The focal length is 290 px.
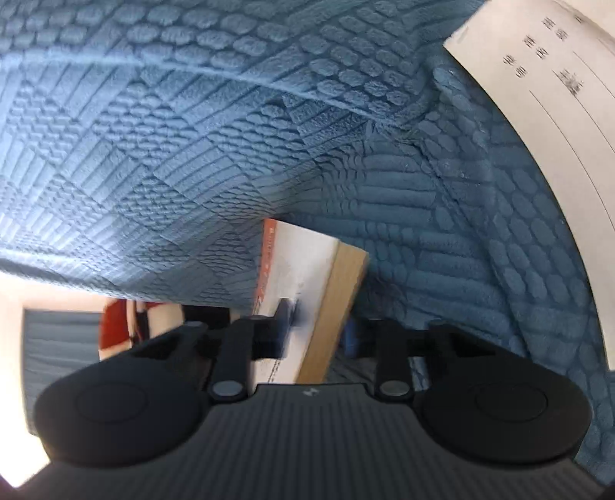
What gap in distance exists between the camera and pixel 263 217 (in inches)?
10.04

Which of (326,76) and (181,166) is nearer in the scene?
(326,76)

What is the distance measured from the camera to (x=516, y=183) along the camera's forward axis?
0.325ft

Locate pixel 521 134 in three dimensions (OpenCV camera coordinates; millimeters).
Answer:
(89, -46, 91)

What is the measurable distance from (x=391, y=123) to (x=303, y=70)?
0.203 feet

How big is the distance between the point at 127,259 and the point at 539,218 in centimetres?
34.0

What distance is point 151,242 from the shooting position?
245mm

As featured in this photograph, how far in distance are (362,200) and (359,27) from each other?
107 mm

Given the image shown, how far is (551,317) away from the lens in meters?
0.086

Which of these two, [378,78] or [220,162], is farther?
[220,162]

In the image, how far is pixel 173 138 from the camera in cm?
15.7

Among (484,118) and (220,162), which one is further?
(220,162)

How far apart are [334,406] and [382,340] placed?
32 mm

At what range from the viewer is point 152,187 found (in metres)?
0.189

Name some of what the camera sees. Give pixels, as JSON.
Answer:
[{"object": "book", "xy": [308, 292]}, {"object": "printed sheet", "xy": [569, 115]}]

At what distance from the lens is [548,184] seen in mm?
86

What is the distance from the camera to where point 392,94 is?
13.2 cm

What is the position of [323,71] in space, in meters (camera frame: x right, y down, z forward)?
(0.005, -0.080, 0.117)
